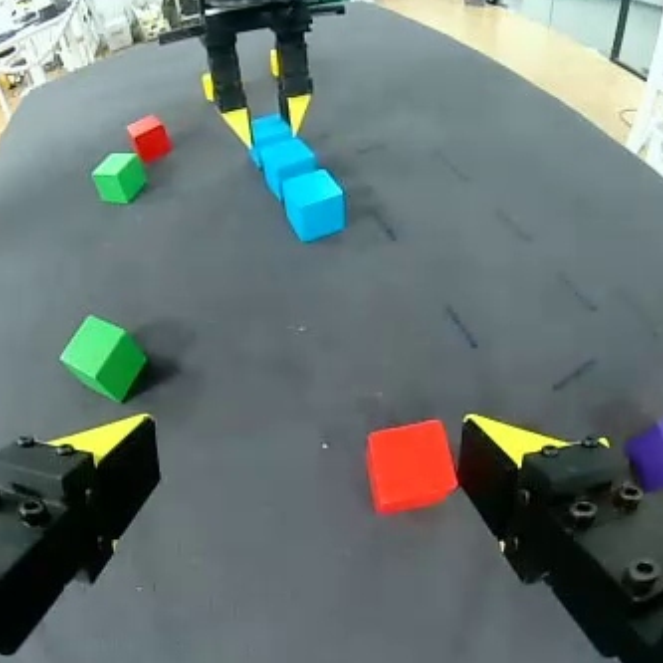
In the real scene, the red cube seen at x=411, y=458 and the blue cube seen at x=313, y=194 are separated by 16.6 centimetres, point to point.
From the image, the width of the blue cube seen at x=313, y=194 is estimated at 3.5 centimetres.
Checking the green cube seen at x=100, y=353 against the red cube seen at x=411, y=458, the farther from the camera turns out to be the green cube.
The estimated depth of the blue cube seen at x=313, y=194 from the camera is 25.5 centimetres.
